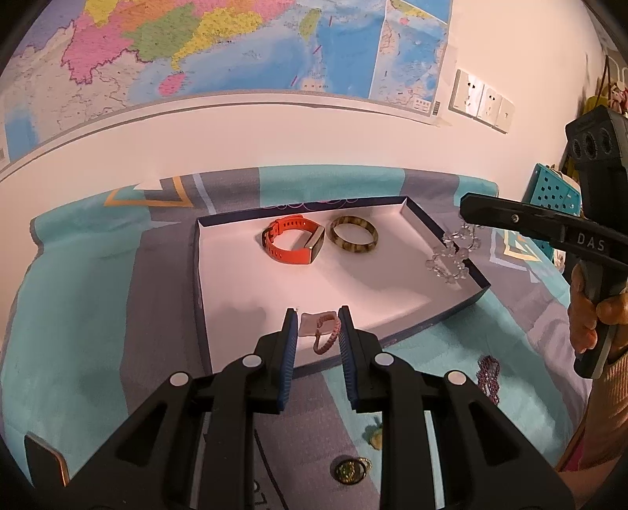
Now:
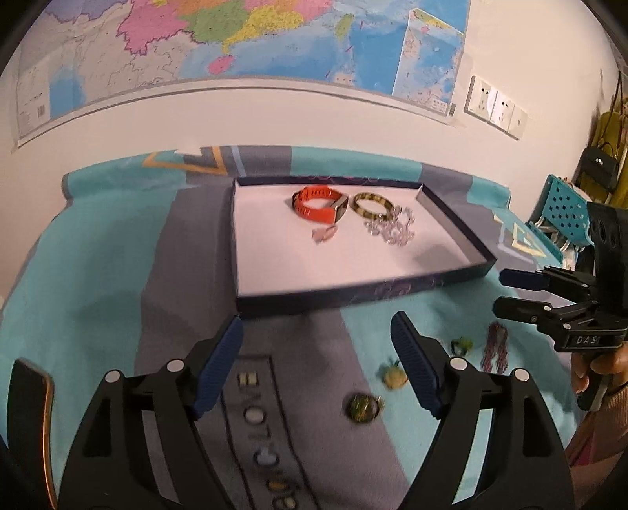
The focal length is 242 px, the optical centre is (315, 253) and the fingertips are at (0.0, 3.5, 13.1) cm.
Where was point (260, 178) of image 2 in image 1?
[226, 214]
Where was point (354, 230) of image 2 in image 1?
[333, 267]
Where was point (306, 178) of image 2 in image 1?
[277, 208]
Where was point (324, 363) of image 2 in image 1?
[309, 430]
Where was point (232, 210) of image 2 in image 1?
[196, 258]
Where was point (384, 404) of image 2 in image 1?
[371, 463]
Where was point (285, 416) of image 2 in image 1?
[276, 483]
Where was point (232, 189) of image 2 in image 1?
[196, 230]
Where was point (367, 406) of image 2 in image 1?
[354, 469]
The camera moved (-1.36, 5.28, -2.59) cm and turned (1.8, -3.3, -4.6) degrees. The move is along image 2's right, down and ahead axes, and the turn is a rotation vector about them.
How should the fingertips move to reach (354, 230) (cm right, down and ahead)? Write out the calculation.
Same point in image 1: (333, 267)
Lens distortion: small
With the camera's turn undone = (333, 267) rotated by (-1.8, 3.3, 4.6) degrees = (346, 277)
Parallax in y = 277 − 230 = 47 px
Pixels from centre = 277 − 253 = 24 px
Depth = (focal length × move down − pixels from centre × move ahead) / parallax = (242 × 5.28 − 24 × (-2.59)) / 47 = (1277.76 − (-62.16)) / 47 = 1339.92 / 47 = 28.5 cm
Right of the camera = (x − centre x) × depth / focal length = (354 − 315) × 28.5 / 242 = 4.6 cm
Down from the camera = (y − centre y) × depth / focal length = (230 − 253) × 28.5 / 242 = -2.7 cm
From the fingertips = (right, down, depth) − fingertips = (4.6, -2.7, 28.5) − (0.0, 3.5, 13.1) = (4.6, -6.2, 15.4) cm
If I closed now, would that point be between the fingertips? no
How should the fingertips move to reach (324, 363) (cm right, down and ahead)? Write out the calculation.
Same point in image 1: (309, 430)
Lens distortion: too large to triangulate
Depth ≈ 16.1 cm
Right of the camera ≈ 0.6 cm
Down from the camera ≈ 7.9 cm
From the fingertips = (right, down, depth) − fingertips = (0.6, 7.9, 16.1) − (0.0, 3.5, 13.1) = (0.6, 4.4, 3.0) cm
If I closed now, would that point be between the fingertips? no
